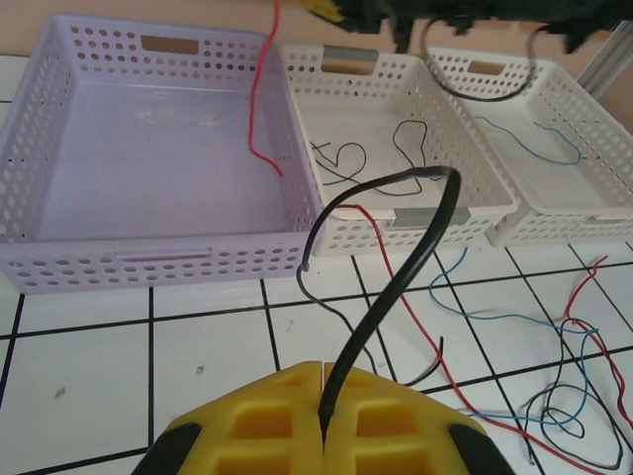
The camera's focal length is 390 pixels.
1. Compare the surface at (406,63) with the surface at (165,125): which one is closer to the camera? Reply in plain English.
The surface at (165,125) is closer to the camera.
2. Let me check the distance from the lilac basket at (149,261) to the surface at (165,125). Reply in plain English.
Around 0.236 m.
3. What's the distance to the lilac basket at (149,261) from the camera position? Reply in plain English.
About 0.309 m.
4. Find the depth of the surface at (316,86). Reply in plain English.
Close to 0.548 m.
5. Find the distance between the surface at (176,370) and the camera. Reply in plain English.
It's 0.310 m away.
